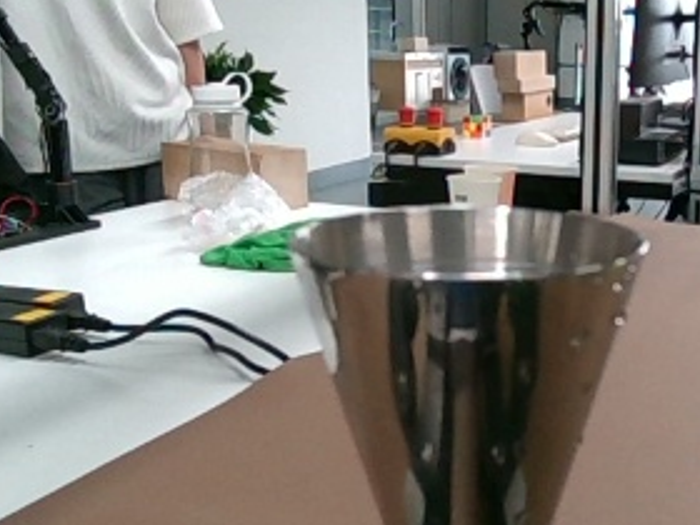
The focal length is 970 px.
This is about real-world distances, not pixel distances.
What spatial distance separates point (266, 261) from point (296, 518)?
2.057ft

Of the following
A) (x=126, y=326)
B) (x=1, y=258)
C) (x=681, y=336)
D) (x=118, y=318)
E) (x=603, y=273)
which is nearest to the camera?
(x=603, y=273)

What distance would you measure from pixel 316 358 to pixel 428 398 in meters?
0.700

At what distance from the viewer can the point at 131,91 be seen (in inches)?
84.88

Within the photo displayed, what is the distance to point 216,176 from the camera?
1323mm

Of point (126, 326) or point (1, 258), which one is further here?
point (1, 258)

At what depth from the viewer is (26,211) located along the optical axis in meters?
1.478

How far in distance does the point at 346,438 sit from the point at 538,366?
1.807ft

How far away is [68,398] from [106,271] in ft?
1.353

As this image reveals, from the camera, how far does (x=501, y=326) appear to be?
105 mm

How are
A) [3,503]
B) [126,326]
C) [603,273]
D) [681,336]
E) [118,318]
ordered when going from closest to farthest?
[603,273]
[3,503]
[681,336]
[126,326]
[118,318]

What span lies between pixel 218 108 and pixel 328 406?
769 mm

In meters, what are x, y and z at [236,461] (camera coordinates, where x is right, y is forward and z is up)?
(-0.068, 0.623, -0.124)

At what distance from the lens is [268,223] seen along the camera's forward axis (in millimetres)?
1281

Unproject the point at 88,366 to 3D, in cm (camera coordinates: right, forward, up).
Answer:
(-20.8, 84.0, -8.5)

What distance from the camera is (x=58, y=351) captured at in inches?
34.89

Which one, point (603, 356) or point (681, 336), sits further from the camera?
point (681, 336)

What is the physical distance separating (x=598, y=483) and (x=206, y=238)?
80.8 cm

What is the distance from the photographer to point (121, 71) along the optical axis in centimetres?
214.2

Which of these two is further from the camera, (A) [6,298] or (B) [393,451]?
(A) [6,298]

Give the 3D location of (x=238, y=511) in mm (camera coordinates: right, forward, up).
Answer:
(-60, 555, -138)

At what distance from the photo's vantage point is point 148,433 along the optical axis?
0.692 m

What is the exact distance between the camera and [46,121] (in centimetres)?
140.2
